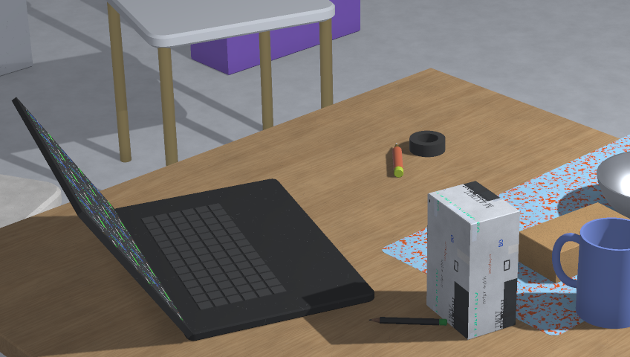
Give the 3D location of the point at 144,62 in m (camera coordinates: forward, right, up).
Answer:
(4.458, -0.486, 0.331)

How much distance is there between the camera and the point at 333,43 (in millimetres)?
4558

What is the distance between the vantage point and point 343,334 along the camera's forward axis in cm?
186.3

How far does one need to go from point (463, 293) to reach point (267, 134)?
2.111ft

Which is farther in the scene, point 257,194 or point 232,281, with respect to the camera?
point 257,194

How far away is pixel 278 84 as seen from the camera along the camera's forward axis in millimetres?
4287

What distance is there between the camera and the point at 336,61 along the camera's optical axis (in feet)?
14.537

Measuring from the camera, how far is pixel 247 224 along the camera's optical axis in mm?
2097

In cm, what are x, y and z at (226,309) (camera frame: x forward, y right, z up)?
(189.8, -10.7, -15.8)

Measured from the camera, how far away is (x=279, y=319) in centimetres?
188.7

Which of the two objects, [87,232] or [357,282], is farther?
[87,232]

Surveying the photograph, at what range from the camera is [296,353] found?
5.992 ft

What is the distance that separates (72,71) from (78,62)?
0.204ft

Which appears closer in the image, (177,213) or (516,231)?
(516,231)

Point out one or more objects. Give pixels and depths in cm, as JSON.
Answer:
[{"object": "box", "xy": [472, 259], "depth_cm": 179.9}]

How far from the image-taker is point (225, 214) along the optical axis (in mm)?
2123

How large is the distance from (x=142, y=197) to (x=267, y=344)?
438 mm

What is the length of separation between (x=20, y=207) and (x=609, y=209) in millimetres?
1052
